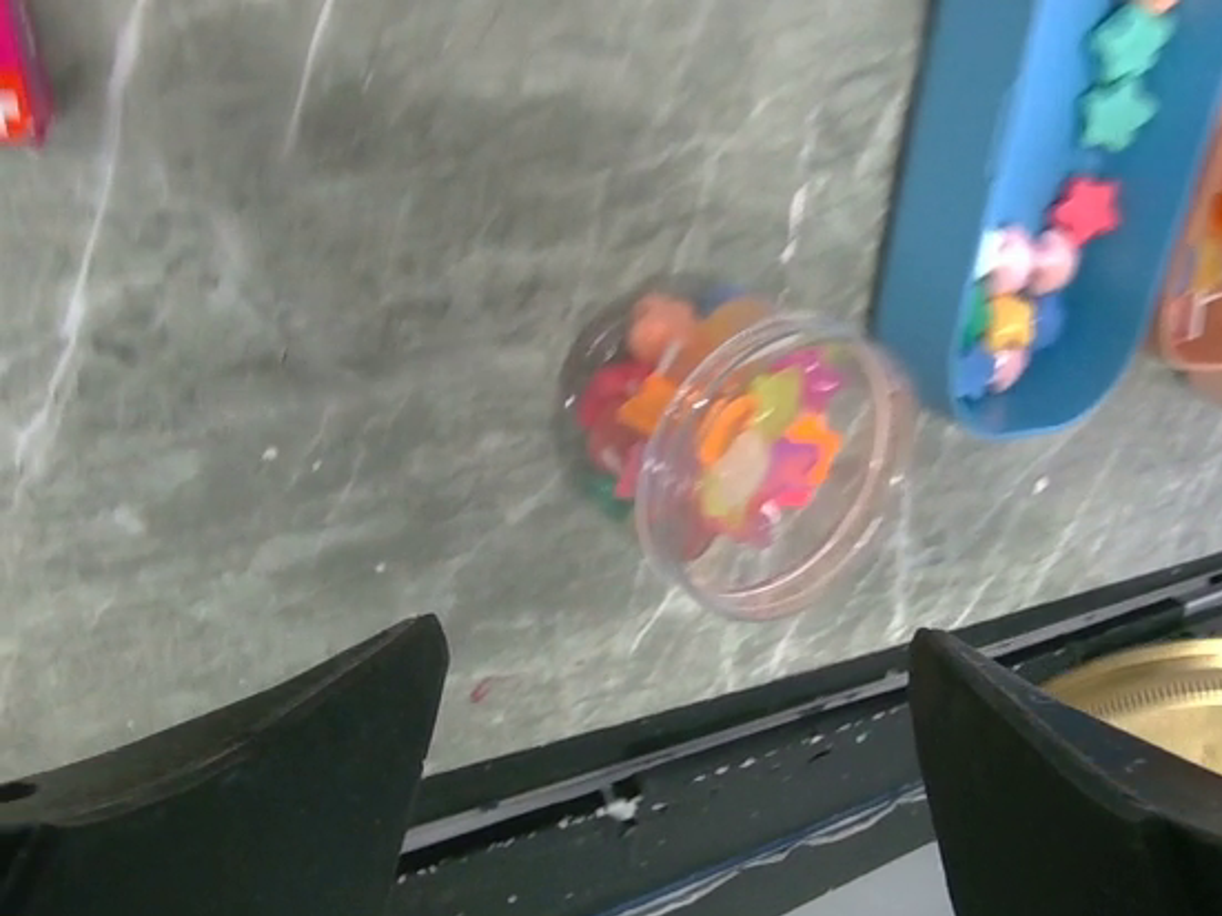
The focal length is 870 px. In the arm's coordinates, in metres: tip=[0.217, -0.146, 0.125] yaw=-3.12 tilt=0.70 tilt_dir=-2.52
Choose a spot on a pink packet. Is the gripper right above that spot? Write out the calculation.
Pink packet: at (36, 105)
Spot straight below the gripper: (444, 430)
Error right in the image ≈ -0.066 m
Error up in the image ≈ 0.081 m
Image right, in the arm's axes = (cos(yaw), sin(yaw)) = (cos(-3.12), sin(-3.12)) = (-1.000, -0.022)
Image up, in the arm's axes = (-sin(yaw), cos(yaw)) = (0.022, -1.000)
Move = error right · image right + error up · image up = -0.066 · (-1.000, -0.022) + 0.081 · (0.022, -1.000) = (0.068, -0.080) m
Goal = tip + move = (0.217, -0.146) + (0.068, -0.080) = (0.285, -0.226) m
Length of the move = √(0.068² + (-0.080)²) = 0.105 m
Lined up (within 0.02 m)? 0.105 ≥ 0.02, so no
